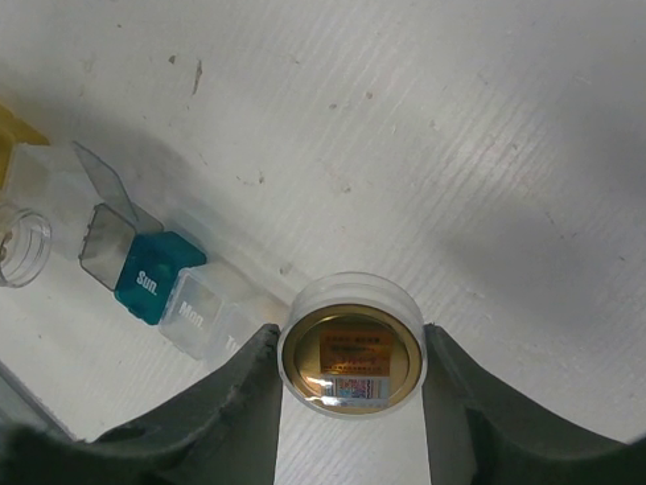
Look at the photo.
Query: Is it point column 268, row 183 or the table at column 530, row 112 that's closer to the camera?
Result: table at column 530, row 112
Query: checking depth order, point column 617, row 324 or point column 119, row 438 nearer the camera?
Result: point column 119, row 438
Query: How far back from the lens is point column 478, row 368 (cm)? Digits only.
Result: 10.6
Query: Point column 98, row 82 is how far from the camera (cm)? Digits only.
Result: 27.3
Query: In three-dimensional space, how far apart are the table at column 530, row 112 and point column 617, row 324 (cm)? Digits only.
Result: 8.6
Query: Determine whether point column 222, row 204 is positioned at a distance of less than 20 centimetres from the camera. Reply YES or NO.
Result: NO
